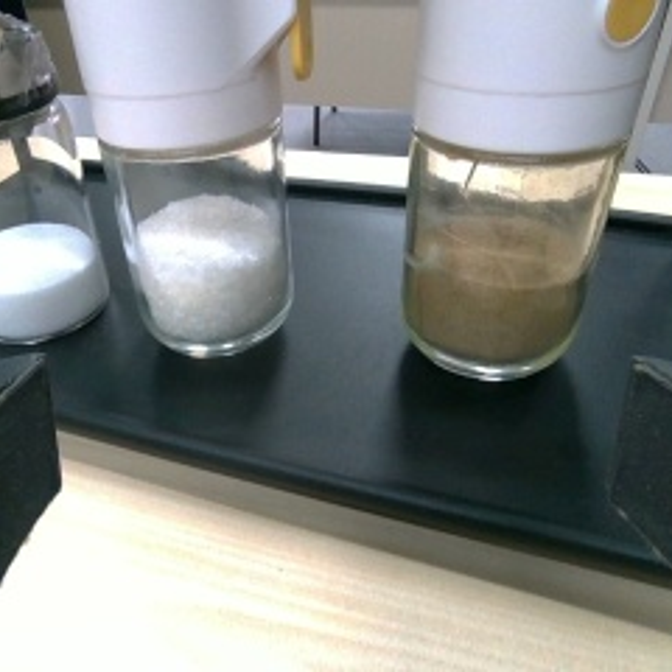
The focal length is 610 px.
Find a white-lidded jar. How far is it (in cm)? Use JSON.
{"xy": [536, 65], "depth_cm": 14.2}
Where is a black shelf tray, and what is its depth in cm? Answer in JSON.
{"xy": [329, 415], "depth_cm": 20.1}
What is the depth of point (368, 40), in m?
1.454
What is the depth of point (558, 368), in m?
0.214
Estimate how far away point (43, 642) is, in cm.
15.5
